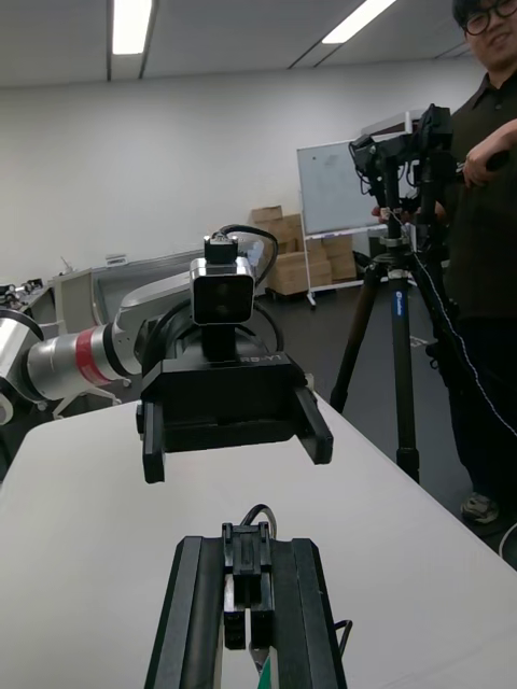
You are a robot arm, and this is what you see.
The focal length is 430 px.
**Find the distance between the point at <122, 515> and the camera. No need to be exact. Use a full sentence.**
The estimated depth of the point at <122, 515> from the camera is 71cm.

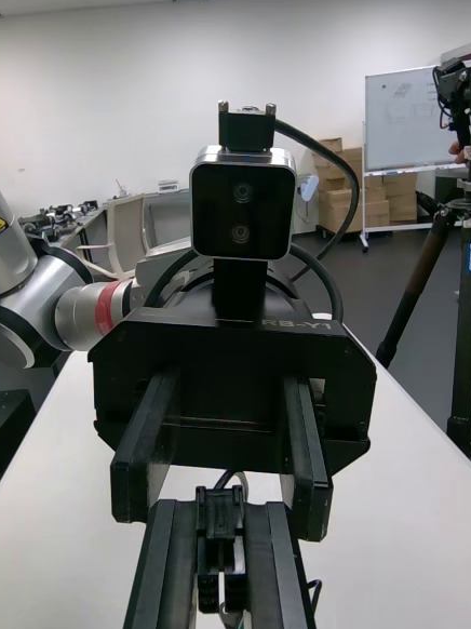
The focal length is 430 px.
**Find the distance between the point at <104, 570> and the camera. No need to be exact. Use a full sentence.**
The estimated depth of the point at <104, 570> from the camera is 50cm.

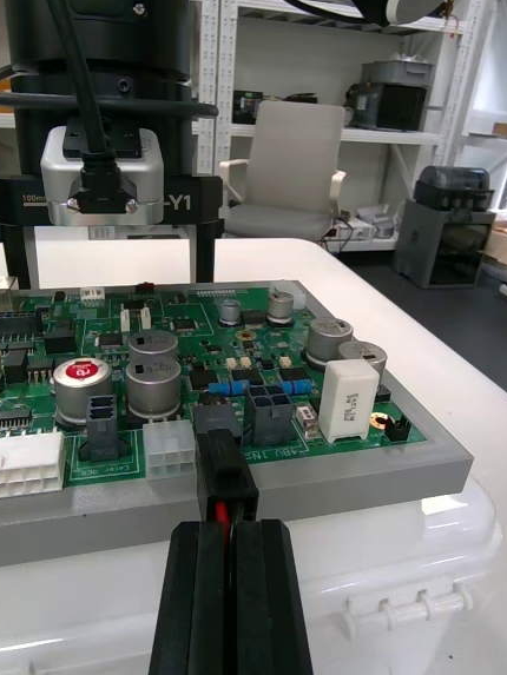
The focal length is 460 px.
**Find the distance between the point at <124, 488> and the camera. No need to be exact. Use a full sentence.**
The estimated depth of the point at <124, 488> from the camera is 12cm.

